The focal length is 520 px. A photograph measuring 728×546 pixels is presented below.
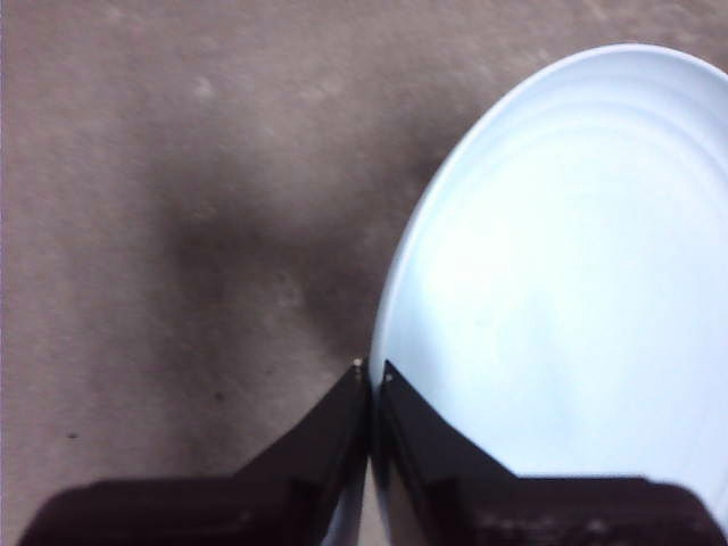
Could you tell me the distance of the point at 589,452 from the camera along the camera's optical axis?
0.181 m

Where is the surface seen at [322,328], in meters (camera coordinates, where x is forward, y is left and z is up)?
(0.303, 0.030, -0.032)

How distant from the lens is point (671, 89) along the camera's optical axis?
0.175 meters

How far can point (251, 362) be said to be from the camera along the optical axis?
0.953 feet

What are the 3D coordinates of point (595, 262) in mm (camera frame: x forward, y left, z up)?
(181, -78, 4)

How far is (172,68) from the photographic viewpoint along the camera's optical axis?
13.68 inches

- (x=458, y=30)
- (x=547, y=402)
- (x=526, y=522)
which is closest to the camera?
(x=526, y=522)

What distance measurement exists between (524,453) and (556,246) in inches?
2.75

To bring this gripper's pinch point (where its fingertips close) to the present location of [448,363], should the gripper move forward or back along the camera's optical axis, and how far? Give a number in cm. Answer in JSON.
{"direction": "forward", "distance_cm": 2.7}

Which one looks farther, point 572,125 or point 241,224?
point 241,224

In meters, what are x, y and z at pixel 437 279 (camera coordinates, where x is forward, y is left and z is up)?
(0.156, -0.020, -0.002)

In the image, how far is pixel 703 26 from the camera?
0.450m

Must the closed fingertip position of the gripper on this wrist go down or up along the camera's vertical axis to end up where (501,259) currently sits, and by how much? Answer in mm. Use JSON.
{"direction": "up", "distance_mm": 32}

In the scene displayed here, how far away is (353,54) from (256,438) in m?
0.271

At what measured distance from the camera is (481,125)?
0.142m

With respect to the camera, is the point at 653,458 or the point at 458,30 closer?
the point at 653,458

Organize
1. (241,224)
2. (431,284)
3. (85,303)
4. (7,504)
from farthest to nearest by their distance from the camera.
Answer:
(241,224)
(85,303)
(7,504)
(431,284)

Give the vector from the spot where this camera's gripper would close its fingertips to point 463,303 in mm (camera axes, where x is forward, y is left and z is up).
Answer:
(29, -29, 18)

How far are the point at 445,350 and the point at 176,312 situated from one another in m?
0.190

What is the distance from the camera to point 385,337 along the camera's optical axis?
0.124m

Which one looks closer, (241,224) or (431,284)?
(431,284)

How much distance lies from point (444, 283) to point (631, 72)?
0.303 ft

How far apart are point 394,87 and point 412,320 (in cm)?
26.7

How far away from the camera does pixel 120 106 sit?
0.332 m

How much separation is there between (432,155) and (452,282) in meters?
0.216

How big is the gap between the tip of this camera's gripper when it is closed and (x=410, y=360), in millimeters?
21

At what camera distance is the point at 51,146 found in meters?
0.315
